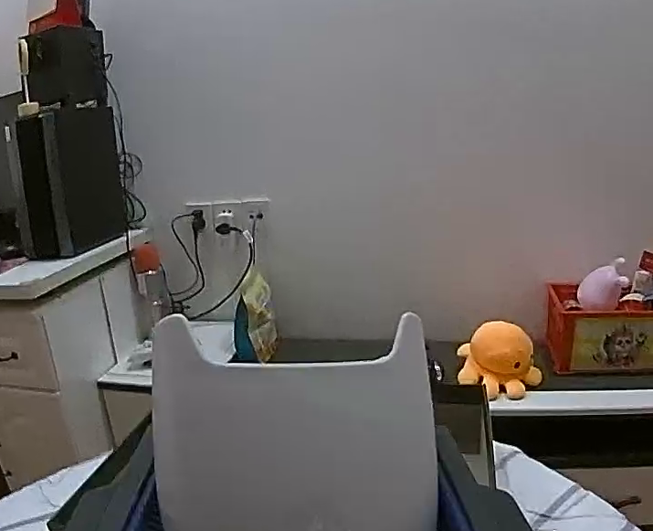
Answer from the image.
Input: Checking: how far is the orange plush seen at [502, 354] from my camera right now, in feet?
Output: 3.8
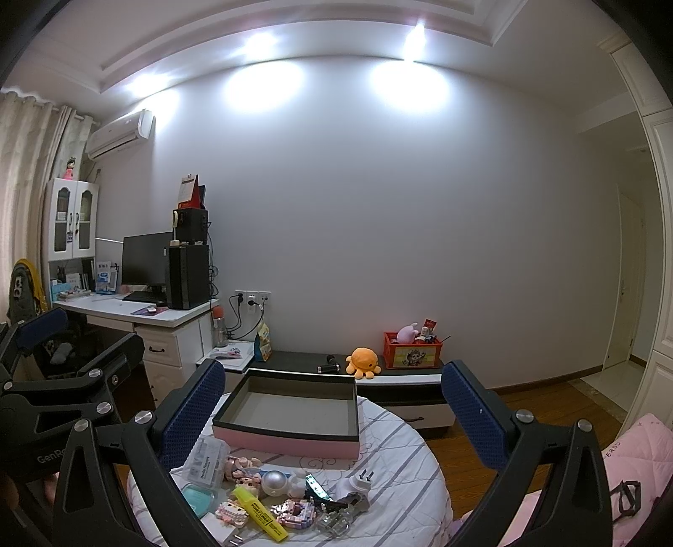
Input: Checking: how far is the point at [176, 367] from my camera right now, in feet?
Output: 3.8
